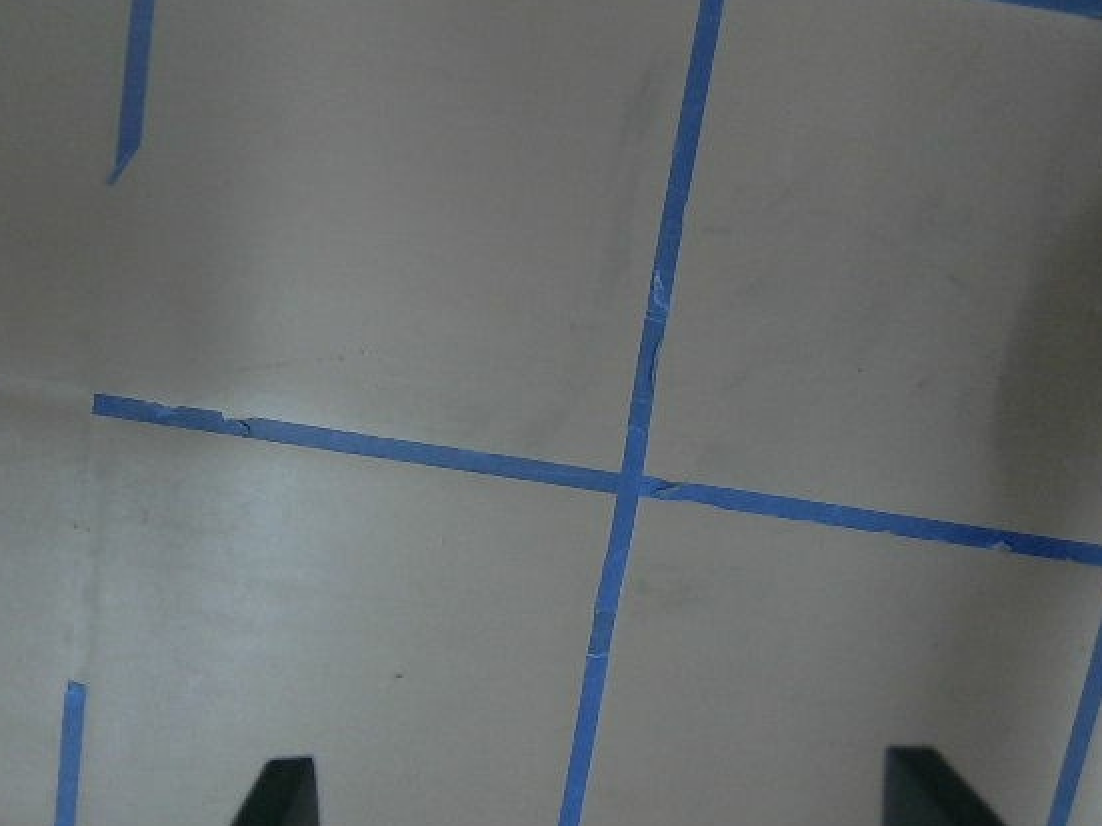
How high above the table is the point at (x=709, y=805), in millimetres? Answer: About 0 millimetres.
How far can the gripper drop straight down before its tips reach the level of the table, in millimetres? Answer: About 270 millimetres.
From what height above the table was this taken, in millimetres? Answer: About 419 millimetres.
